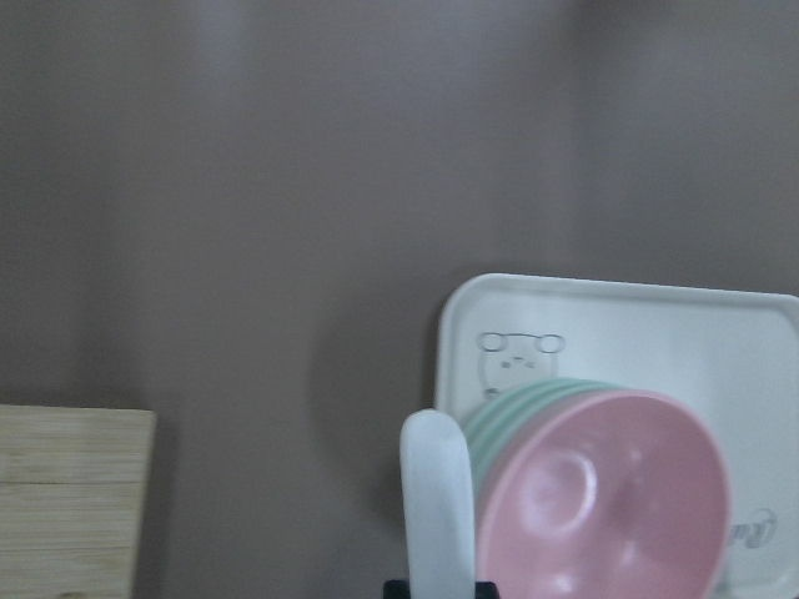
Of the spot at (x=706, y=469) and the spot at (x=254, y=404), the spot at (x=706, y=469) is higher.
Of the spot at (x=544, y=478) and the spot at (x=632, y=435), the spot at (x=632, y=435) is higher.
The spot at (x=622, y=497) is 0.046m above the work surface.
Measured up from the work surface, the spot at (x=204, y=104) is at 0.000m.
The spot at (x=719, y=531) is 0.093m above the work surface.
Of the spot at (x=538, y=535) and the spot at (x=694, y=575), the spot at (x=538, y=535) is lower.
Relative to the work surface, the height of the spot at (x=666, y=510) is 0.067m.
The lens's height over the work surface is 0.328m.
